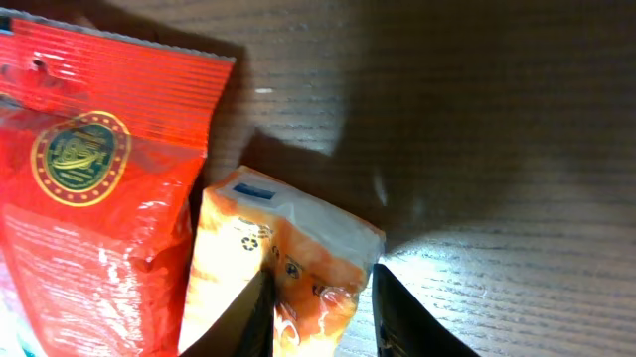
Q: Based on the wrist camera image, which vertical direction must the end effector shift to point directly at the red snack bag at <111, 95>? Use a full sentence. In the camera picture, the jaws need to travel toward the red snack bag at <111, 95> by going up.
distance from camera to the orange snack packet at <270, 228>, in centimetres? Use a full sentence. The estimated depth of the orange snack packet at <270, 228> from the camera is 8.5cm.
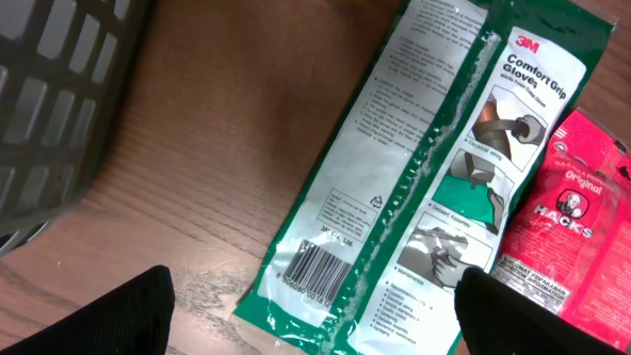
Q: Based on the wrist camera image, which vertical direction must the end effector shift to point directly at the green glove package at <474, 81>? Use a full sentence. In the camera picture, the jaws need to travel toward the green glove package by going up.
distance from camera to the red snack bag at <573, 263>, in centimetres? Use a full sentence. The estimated depth of the red snack bag from the camera is 21.3cm.
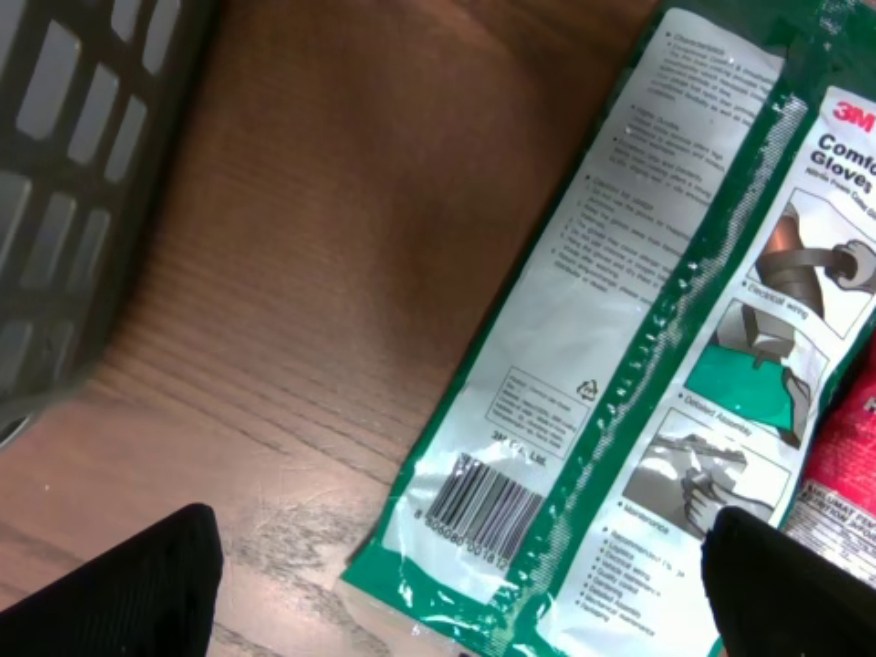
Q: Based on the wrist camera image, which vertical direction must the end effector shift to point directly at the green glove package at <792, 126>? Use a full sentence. In the camera picture, the jaws need to travel toward the green glove package by going up.
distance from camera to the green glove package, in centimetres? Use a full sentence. The estimated depth of the green glove package from the camera is 22.1cm.
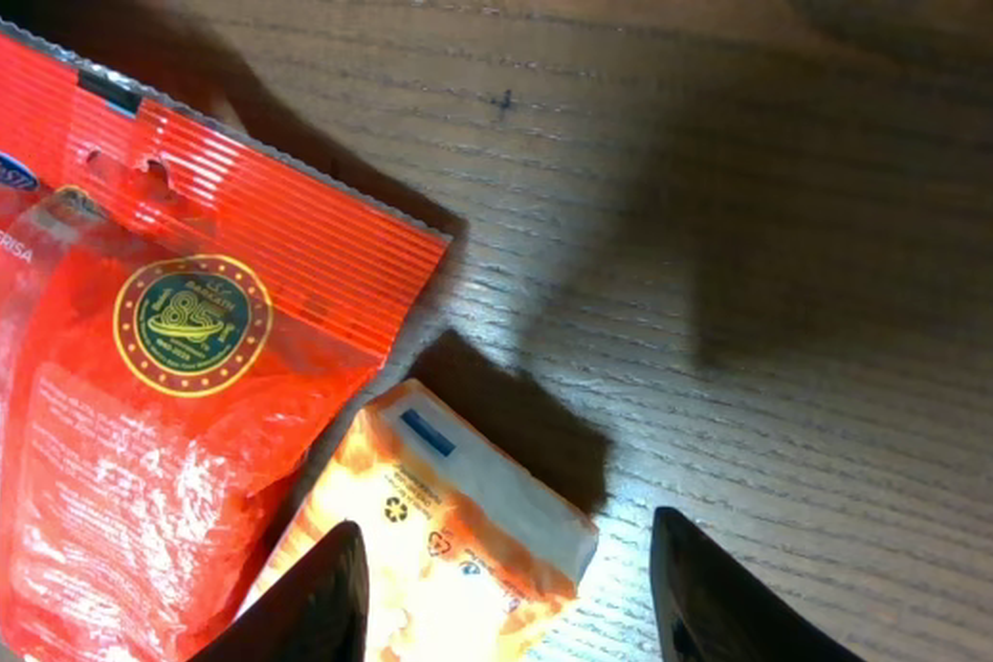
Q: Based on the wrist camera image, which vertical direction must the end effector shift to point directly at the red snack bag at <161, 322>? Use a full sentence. In the camera picture, the jaws need to travel toward the red snack bag by going up.
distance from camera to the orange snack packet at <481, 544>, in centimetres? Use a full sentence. The estimated depth of the orange snack packet at <481, 544> from the camera is 10.8cm.
